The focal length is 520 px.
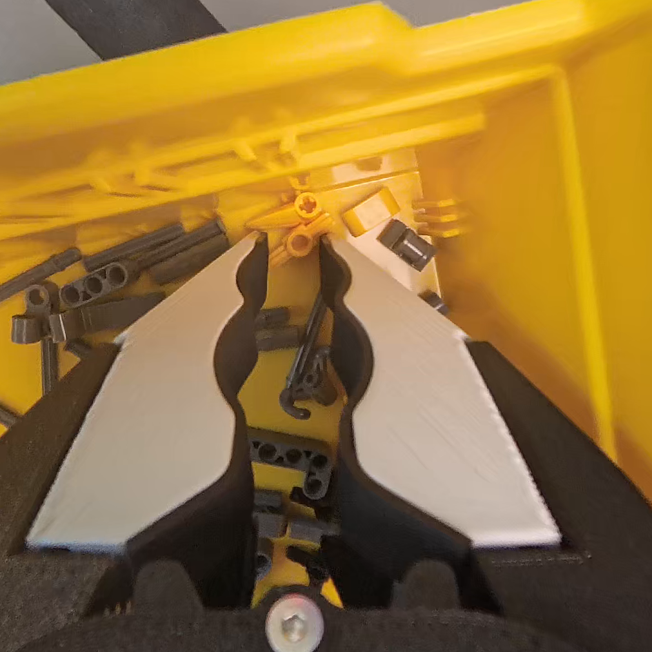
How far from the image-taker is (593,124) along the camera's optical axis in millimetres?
72

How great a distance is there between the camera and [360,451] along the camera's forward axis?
0.076m

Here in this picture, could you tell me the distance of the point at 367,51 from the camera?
5.3 cm

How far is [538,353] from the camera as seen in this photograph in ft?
0.348

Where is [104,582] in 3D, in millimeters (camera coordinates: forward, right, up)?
(60, -25, -29)

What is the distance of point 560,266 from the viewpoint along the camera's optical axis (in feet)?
0.293

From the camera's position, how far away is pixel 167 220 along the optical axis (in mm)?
145

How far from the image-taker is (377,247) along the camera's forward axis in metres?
0.154

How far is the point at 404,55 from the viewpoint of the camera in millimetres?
57

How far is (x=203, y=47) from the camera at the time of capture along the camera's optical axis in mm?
50
